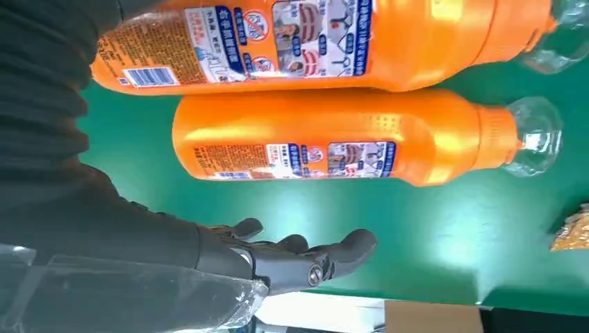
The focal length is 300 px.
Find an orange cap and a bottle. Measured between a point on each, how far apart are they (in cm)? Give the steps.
Orange cap: at (499, 143), depth ≈ 22.1 cm
Bottle: at (418, 137), depth ≈ 21.5 cm
Offset in the image plane ≈ 6.4 cm
Depth offset = 22.1 − 21.5 = 0.6 cm
Total distance = √(offset in the image plane² + depth offset²) = √(6.4² + 0.6²) = 6.4 cm
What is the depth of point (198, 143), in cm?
23.9
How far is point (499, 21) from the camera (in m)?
0.150
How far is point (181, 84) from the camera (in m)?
0.196
